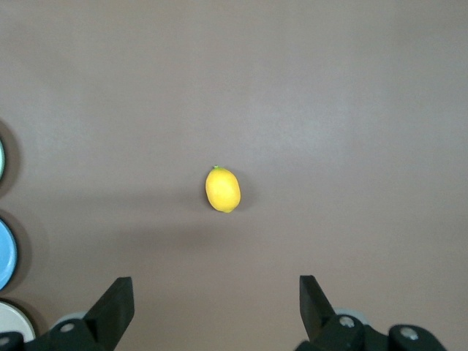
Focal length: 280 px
The actual distance between the lemon near x=223, y=190 and the blue plate near x=9, y=255 is close to 480mm.
The real width of the lemon is roughly 64mm.
